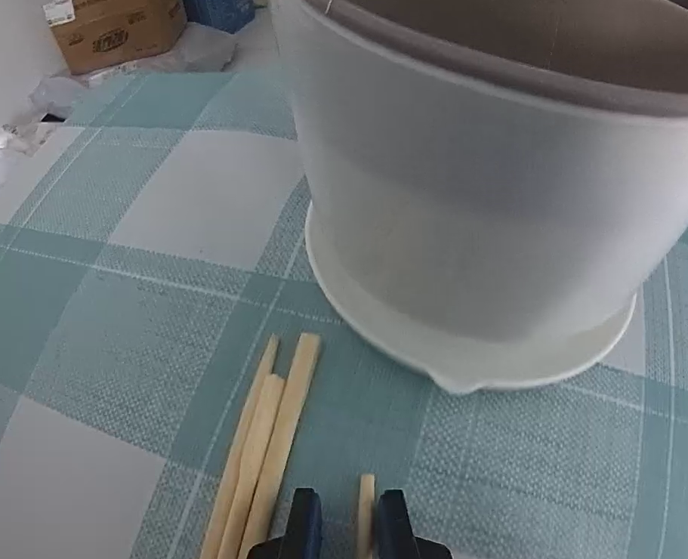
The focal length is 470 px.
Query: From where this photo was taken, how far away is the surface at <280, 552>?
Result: about 8.3 centimetres
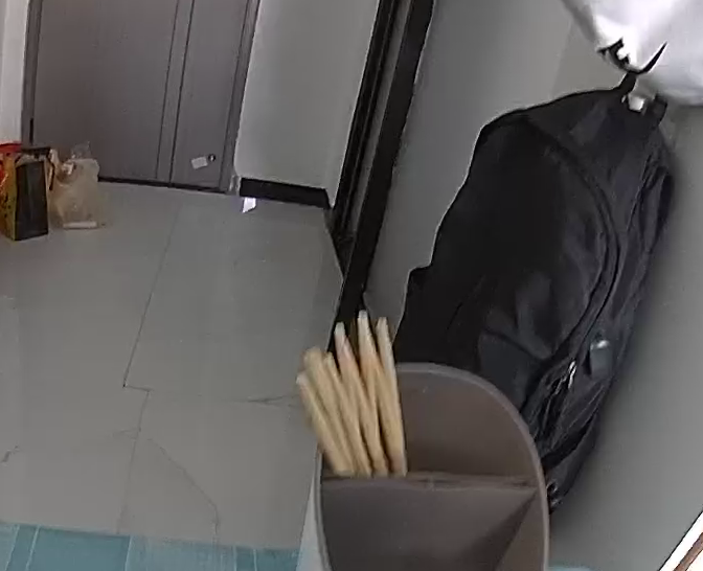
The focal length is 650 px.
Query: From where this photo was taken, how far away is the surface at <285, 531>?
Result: about 95.5 centimetres
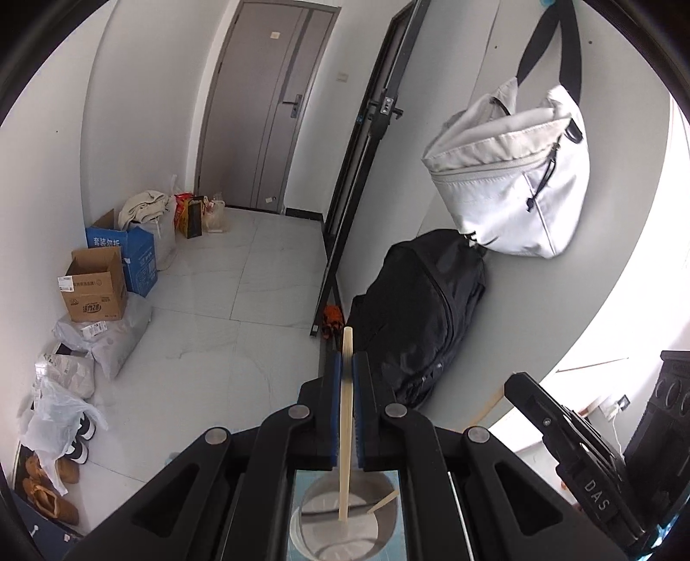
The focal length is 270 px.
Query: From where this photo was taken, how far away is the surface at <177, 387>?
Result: about 77.6 centimetres
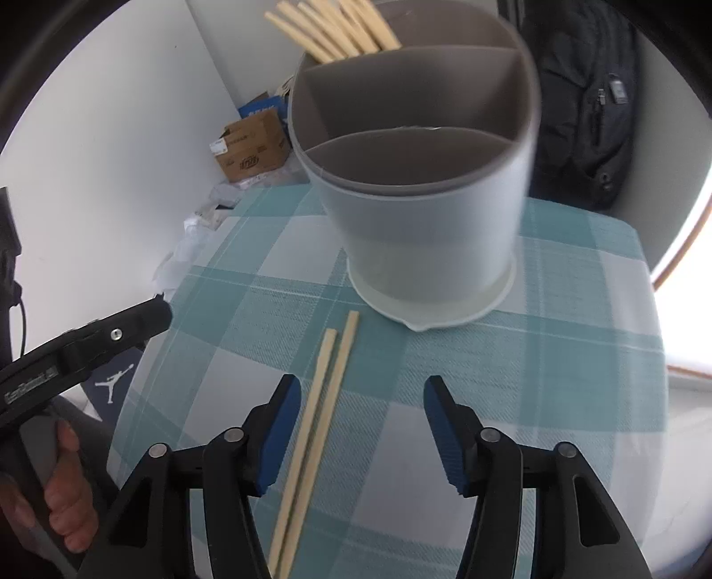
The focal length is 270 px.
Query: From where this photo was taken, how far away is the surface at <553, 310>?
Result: about 14.7 centimetres
